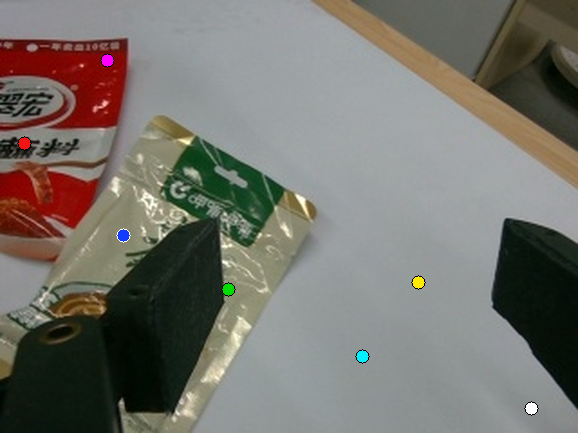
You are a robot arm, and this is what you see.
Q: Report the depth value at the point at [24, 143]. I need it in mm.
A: 302 millimeters
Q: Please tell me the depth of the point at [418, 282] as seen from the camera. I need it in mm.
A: 269 millimeters
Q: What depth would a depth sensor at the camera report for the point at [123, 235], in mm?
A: 249 millimeters
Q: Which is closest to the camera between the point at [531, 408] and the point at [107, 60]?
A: the point at [531, 408]
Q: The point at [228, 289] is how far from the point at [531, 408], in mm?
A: 199 millimeters
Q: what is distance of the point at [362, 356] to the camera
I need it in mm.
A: 235 millimeters
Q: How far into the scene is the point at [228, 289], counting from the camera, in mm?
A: 249 millimeters
